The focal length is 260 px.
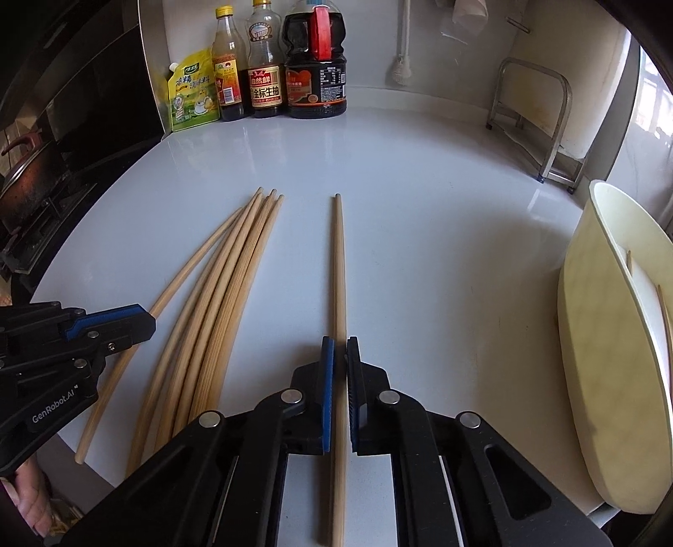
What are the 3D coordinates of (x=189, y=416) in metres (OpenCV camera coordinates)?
(-0.074, 0.065, 0.102)

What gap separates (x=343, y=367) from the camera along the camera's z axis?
0.400 ft

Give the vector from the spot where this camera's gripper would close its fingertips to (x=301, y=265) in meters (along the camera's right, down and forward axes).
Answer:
(-0.025, -0.050, 0.035)

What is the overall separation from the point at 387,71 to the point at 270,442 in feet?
1.734

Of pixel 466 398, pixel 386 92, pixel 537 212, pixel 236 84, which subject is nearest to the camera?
pixel 466 398

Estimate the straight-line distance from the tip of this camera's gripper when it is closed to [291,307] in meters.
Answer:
0.040

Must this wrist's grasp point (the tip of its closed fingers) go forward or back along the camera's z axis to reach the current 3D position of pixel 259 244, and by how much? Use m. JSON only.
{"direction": "forward", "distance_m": 0.042}

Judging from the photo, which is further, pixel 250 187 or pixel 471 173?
pixel 471 173

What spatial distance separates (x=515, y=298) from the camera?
146 millimetres

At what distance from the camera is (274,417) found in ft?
0.218

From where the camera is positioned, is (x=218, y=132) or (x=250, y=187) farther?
(x=218, y=132)

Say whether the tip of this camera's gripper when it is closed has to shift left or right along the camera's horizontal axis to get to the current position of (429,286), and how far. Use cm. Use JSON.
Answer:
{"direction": "right", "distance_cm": 5.5}

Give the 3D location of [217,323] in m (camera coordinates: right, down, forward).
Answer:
(-0.067, 0.020, 0.132)

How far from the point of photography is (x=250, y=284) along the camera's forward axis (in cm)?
15.4

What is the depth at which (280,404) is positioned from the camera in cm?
7.2

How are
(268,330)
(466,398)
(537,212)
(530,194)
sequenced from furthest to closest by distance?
(530,194) > (537,212) > (268,330) > (466,398)

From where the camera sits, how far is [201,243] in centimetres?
18.0

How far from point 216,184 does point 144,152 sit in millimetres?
327

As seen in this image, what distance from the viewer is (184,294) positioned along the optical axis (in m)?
0.151

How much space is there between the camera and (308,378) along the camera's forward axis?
0.298ft

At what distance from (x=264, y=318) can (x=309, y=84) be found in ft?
1.176

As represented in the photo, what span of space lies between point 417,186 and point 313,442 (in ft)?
0.737

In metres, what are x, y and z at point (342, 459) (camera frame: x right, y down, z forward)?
(0.002, 0.077, 0.096)

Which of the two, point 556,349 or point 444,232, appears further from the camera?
point 444,232

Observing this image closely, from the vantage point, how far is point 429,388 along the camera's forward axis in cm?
11.6

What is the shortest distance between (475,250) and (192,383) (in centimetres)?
20.3

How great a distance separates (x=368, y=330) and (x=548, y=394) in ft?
0.392
